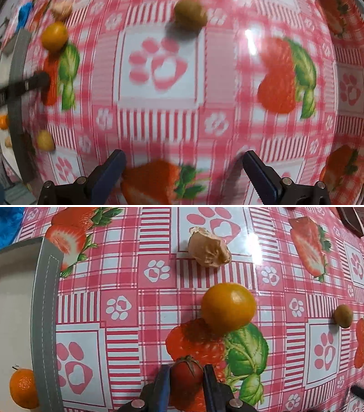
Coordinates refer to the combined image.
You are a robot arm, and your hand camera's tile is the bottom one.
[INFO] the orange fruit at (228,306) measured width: 36 mm
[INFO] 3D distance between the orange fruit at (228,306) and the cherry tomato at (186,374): 50 mm
